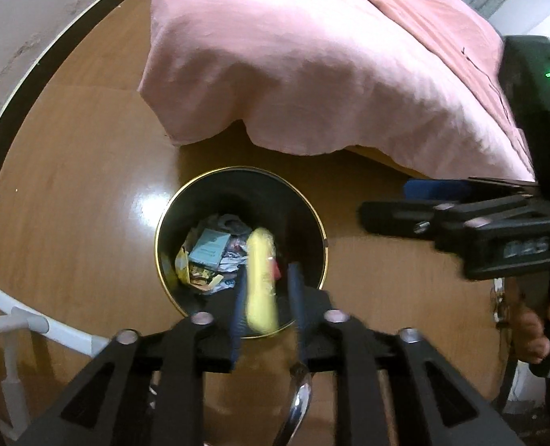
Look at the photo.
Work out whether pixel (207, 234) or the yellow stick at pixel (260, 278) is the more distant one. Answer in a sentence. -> Checking pixel (207, 234) against the yellow stick at pixel (260, 278), the farther from the camera turns out to be pixel (207, 234).
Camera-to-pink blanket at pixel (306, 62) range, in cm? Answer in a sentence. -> From the viewpoint of this photo, the pink blanket at pixel (306, 62) is 23.8 cm away.
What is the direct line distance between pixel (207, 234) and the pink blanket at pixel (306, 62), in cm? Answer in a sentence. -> The Euclidean distance from pixel (207, 234) to the pink blanket at pixel (306, 62) measures 35.9 cm.
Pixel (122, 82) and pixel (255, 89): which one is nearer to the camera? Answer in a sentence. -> When pixel (122, 82) and pixel (255, 89) are compared by distance to the camera, the closer is pixel (255, 89).
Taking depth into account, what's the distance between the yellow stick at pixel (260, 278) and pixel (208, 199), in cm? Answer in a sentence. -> Taking depth into account, the yellow stick at pixel (260, 278) and pixel (208, 199) are 32.4 cm apart.
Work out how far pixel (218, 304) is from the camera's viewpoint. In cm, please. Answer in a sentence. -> Along the camera's viewing axis, pixel (218, 304) is 9.3 cm out.
